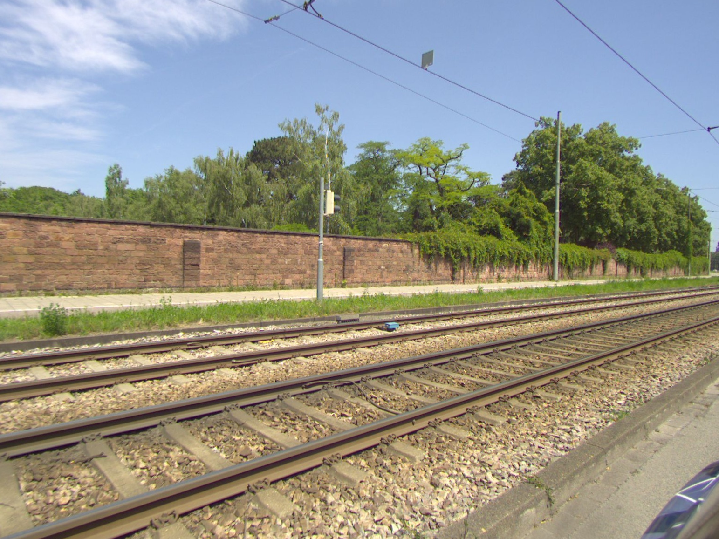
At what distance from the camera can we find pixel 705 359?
7.56 m

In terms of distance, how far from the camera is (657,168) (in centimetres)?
6566

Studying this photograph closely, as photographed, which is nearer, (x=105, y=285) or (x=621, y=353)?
(x=621, y=353)

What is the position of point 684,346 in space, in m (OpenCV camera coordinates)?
(5.94, 1.37, 9.08)

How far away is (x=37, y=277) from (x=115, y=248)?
2.08 metres

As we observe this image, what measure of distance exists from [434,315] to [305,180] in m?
29.0

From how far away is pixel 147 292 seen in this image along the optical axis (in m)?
13.3

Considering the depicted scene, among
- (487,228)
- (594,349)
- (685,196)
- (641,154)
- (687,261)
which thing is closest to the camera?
(594,349)

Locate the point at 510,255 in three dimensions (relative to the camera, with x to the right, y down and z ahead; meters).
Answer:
(9.05, -0.80, 28.99)

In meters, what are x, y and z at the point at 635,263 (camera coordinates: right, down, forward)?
(28.37, -0.56, 50.46)

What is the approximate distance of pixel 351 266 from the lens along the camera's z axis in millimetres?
19188

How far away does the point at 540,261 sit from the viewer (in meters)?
33.0

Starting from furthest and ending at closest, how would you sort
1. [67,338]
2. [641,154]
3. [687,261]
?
[687,261]
[641,154]
[67,338]

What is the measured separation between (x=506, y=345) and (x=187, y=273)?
9.85 meters

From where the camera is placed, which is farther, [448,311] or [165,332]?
[448,311]

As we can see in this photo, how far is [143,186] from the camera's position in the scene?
63.6 metres

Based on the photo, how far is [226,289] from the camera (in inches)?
598

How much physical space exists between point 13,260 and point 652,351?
14067 millimetres

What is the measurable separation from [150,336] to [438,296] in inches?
353

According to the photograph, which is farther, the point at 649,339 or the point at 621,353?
the point at 649,339

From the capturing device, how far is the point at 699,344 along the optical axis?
31.5ft

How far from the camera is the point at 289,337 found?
8.80m

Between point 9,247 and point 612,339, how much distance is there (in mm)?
14036
